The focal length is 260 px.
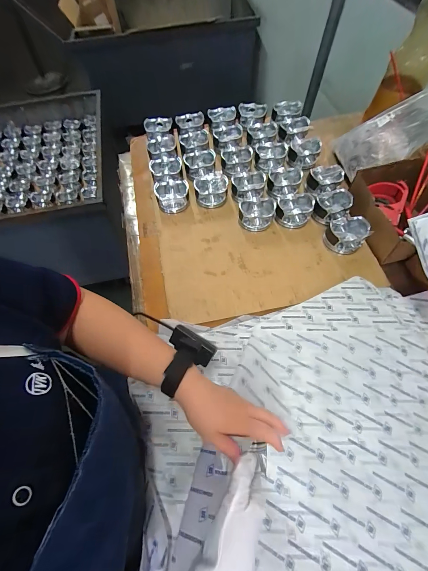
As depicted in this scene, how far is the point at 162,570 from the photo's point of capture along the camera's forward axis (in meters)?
0.301

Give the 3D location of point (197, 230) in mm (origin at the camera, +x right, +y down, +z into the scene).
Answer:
(-41, -133, 631)

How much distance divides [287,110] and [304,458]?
2.924 ft

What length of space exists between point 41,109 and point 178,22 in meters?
0.924

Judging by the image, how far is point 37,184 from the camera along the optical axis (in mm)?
1049

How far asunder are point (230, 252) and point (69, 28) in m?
1.854

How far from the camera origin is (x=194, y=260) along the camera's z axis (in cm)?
58.5

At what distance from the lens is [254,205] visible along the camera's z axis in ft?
2.026

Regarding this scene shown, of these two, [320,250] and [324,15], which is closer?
[320,250]

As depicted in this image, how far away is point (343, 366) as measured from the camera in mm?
449

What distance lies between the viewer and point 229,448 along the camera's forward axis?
0.311 meters

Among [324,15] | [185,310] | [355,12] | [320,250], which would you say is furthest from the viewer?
[324,15]

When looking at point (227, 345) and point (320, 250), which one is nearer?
point (227, 345)

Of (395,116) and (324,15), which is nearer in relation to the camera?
(395,116)

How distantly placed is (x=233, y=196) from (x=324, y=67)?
106.8cm

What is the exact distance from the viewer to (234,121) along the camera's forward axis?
30.30 inches

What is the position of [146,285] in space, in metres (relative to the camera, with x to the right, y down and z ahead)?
(-0.148, 0.002, 0.559)

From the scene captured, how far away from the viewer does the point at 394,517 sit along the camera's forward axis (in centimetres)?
35.1

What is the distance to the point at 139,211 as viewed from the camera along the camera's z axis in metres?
0.659

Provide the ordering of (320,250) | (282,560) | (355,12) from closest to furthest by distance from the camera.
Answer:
(282,560), (320,250), (355,12)

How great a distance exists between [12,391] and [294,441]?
0.384 m

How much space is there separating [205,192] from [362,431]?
22.60 inches

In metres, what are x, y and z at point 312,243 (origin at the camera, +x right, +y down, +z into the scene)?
(0.226, -0.096, 0.604)
